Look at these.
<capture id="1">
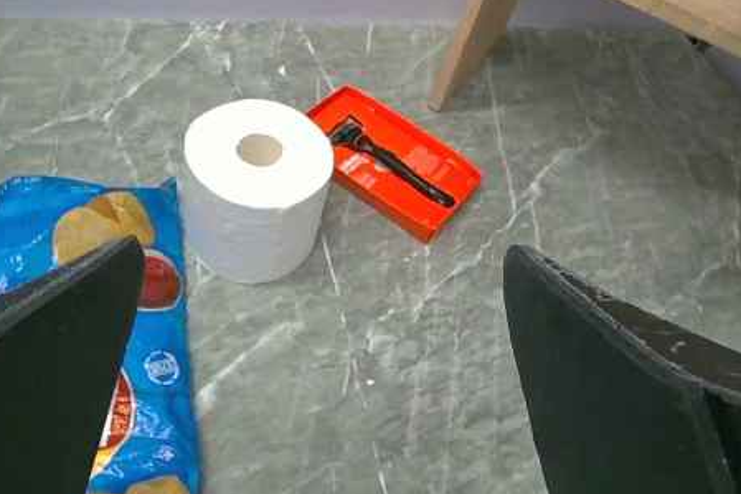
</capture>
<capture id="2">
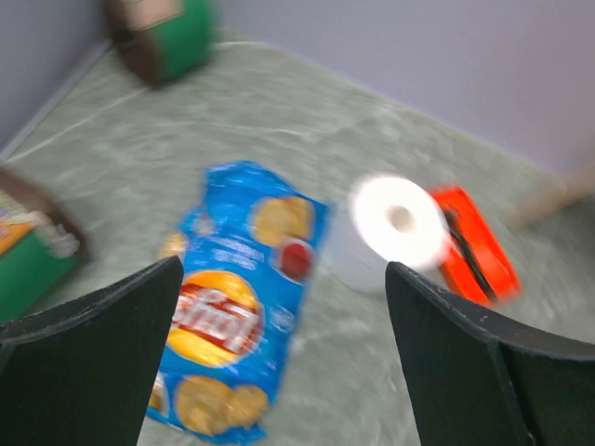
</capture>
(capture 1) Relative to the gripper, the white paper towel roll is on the left.
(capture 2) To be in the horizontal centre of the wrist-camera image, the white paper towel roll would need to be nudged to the left.
